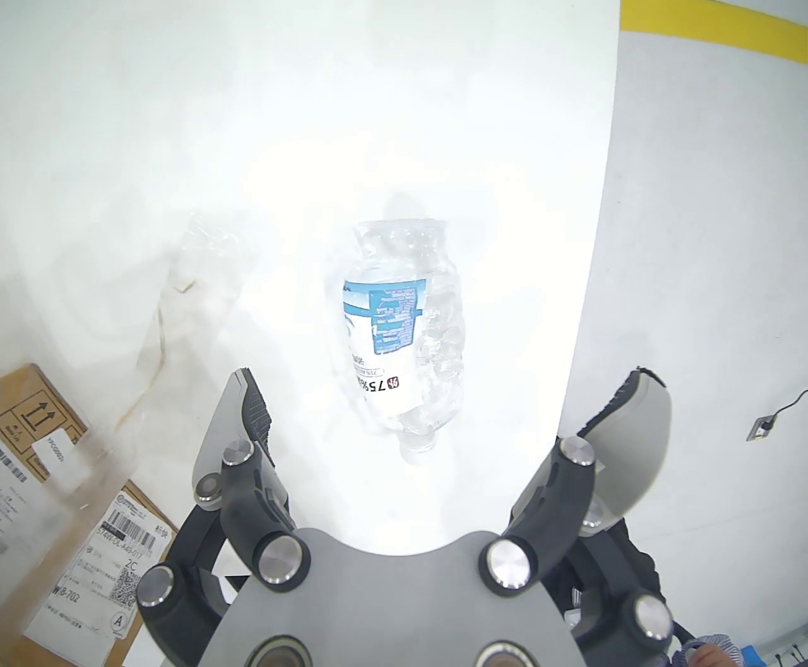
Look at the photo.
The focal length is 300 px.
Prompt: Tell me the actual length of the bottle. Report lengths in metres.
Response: 0.18 m.

